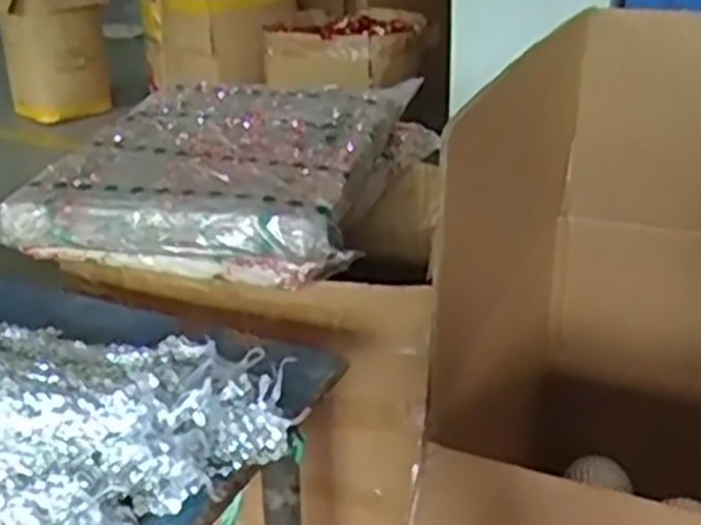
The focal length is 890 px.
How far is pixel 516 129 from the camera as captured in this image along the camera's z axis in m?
1.34

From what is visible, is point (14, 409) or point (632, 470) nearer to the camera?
point (14, 409)

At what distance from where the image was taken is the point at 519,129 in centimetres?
134.3

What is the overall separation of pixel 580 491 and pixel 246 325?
45.5cm

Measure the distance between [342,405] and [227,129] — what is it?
15.39 inches

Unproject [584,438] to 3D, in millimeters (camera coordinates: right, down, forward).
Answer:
(384, 289, 1459)

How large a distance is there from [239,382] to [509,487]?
256mm

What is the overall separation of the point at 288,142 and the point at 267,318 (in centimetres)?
21.5

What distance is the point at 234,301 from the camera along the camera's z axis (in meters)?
1.04

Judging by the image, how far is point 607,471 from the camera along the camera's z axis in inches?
57.26

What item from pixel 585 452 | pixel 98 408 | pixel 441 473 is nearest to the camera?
pixel 98 408

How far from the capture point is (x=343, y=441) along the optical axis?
43.16 inches

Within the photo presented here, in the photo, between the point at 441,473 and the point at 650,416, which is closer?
the point at 441,473

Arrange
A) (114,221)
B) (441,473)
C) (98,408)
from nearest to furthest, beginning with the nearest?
(98,408)
(441,473)
(114,221)

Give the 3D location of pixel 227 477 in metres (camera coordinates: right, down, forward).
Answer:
(-0.095, 0.165, 0.685)

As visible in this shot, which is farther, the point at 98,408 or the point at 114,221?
the point at 114,221

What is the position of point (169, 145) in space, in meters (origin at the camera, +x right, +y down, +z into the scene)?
(-0.225, -0.145, 1.108)

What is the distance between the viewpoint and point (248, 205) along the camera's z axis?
92.6cm

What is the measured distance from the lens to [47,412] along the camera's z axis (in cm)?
68.6

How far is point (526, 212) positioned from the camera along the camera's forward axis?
1450mm

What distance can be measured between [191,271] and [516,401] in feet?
2.28

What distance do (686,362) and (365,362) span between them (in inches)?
27.86

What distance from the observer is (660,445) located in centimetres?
138.7
